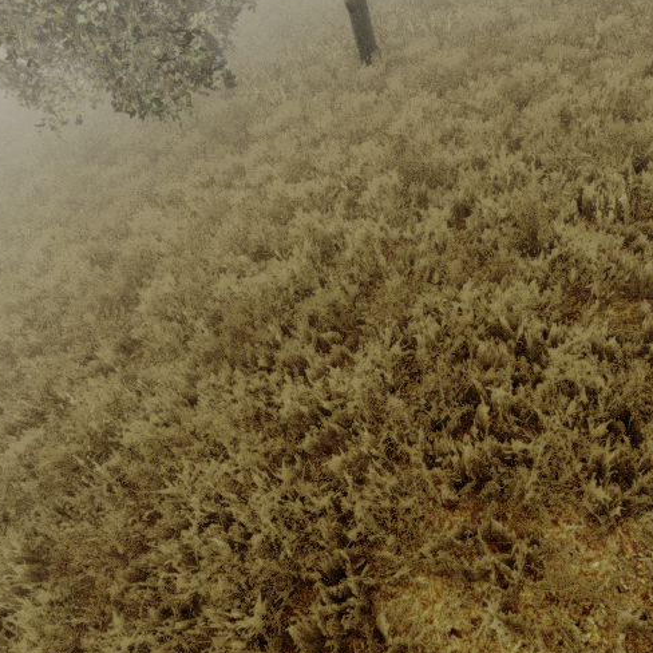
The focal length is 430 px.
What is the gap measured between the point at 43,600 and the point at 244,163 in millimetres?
6726

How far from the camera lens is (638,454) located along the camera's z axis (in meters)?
2.60

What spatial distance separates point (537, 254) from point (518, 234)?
0.97 feet

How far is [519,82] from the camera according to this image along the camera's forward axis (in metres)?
5.87

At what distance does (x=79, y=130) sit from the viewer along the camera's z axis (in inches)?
564

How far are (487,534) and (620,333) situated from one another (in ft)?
5.98

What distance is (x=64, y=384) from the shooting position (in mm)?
5064

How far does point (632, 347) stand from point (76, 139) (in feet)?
53.6

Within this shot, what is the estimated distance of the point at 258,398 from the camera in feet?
12.9

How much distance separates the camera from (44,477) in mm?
3917

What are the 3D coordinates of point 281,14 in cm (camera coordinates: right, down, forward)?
(-164, -1203, 1665)

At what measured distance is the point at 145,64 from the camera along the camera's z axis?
785cm

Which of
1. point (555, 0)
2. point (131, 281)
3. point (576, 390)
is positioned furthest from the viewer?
point (555, 0)

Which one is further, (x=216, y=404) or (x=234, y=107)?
(x=234, y=107)

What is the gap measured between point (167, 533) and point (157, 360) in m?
2.11

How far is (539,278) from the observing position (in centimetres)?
370

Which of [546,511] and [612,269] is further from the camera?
[612,269]

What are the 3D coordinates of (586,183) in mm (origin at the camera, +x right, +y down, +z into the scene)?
(2777, -1518, 4305)

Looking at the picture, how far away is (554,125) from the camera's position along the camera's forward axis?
4.86 metres

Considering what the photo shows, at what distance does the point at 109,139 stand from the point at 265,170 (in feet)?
23.2

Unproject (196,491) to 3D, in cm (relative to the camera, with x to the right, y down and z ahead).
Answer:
(-98, 127, 341)

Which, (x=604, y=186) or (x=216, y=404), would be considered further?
(x=604, y=186)

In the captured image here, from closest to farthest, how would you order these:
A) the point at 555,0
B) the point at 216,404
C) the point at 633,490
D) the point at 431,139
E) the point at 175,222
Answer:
the point at 633,490 < the point at 216,404 < the point at 431,139 < the point at 175,222 < the point at 555,0
